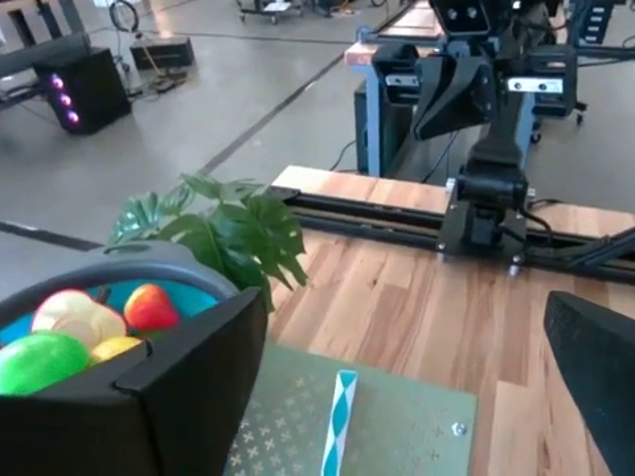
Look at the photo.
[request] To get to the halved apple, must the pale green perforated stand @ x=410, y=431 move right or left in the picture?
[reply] left
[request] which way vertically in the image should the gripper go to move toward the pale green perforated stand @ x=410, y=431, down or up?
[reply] down
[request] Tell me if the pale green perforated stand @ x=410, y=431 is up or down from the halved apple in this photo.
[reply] down
